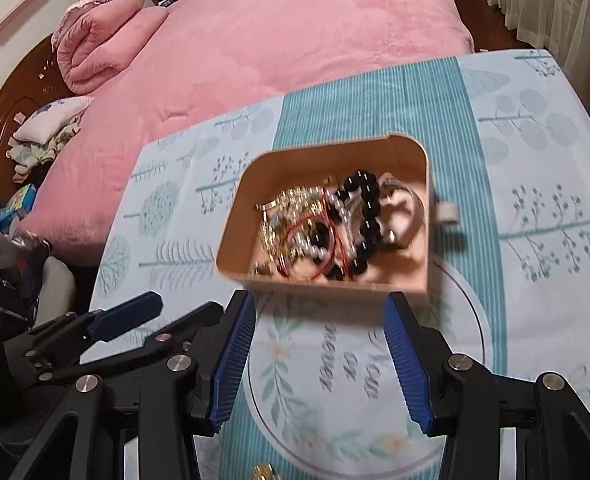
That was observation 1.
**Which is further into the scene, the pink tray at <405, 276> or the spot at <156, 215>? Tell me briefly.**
That would be the spot at <156, 215>.

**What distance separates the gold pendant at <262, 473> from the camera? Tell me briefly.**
Its depth is about 0.226 metres.

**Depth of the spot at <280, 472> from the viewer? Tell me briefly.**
Looks like 0.223 metres.

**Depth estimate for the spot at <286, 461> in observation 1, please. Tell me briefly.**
0.225 metres or so.

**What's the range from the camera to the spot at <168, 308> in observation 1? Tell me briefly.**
Looks like 0.348 metres.

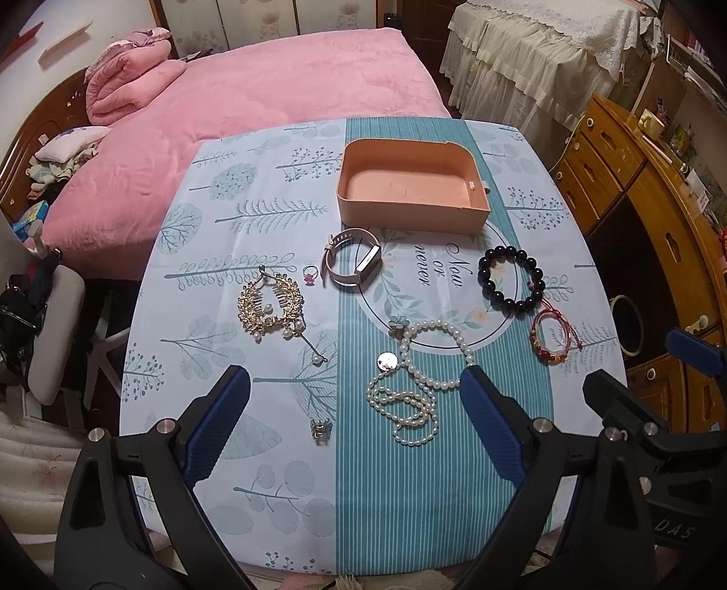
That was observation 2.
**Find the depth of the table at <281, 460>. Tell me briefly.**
It's 0.227 metres away.

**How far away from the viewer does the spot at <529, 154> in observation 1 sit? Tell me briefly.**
It's 0.237 metres away.

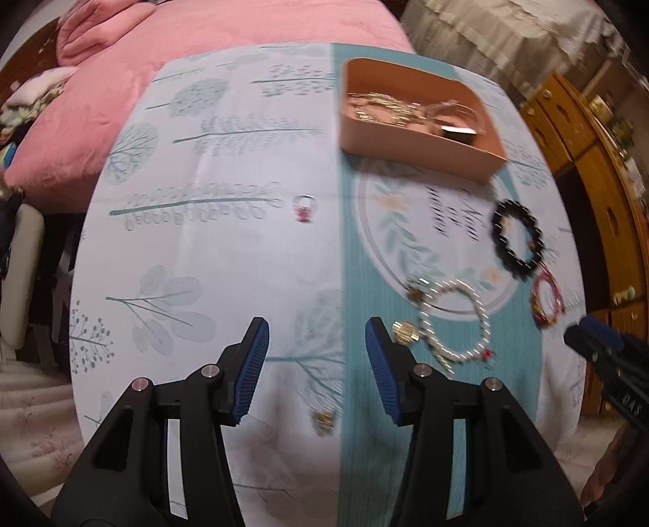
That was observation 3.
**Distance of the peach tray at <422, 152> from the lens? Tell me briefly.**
Its depth is about 0.210 metres.

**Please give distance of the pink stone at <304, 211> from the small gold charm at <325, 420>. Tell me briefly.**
The distance is about 0.169 metres.

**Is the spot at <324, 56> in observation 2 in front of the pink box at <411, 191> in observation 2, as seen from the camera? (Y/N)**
N

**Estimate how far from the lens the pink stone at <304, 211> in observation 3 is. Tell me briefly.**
0.207 metres from the camera.

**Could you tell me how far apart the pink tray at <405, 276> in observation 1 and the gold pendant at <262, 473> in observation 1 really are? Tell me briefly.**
About 0.208 metres, straight-line.

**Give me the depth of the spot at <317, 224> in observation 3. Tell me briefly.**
Depth: 0.204 metres.

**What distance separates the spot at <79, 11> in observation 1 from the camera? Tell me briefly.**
Maybe 1.141 metres.

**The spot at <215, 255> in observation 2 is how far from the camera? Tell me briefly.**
The camera is 0.328 metres from the spot at <215, 255> in observation 2.

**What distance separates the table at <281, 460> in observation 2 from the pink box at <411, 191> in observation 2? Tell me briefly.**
Roughly 0.358 metres in a straight line.

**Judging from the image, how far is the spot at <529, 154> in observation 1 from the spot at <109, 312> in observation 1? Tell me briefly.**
~0.360 metres

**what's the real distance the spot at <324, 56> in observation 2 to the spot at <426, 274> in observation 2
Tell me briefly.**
Close to 1.286 metres.

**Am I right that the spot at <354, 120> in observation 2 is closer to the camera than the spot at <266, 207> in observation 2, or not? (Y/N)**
N

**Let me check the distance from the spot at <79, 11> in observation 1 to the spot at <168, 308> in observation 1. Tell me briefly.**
~1.821 metres

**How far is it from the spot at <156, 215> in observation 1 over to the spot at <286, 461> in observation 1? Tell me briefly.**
Roughly 0.353 metres.

